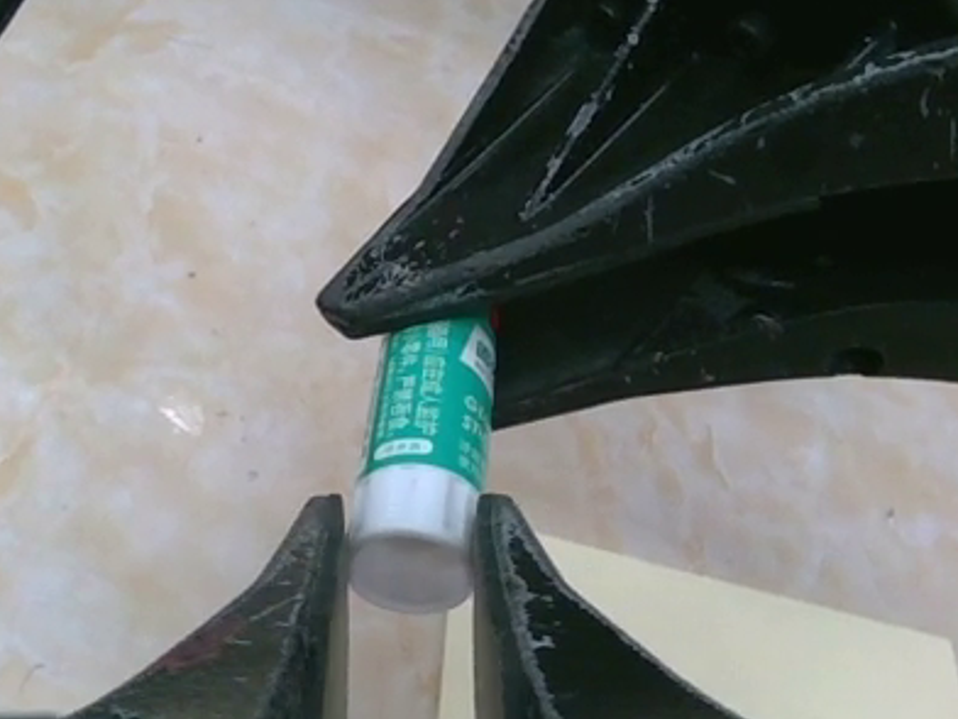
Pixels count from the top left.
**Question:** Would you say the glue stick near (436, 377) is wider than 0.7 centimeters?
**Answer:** yes

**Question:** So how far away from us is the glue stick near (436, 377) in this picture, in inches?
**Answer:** approximately 6 inches

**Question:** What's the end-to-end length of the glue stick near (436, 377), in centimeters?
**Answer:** approximately 5 centimeters

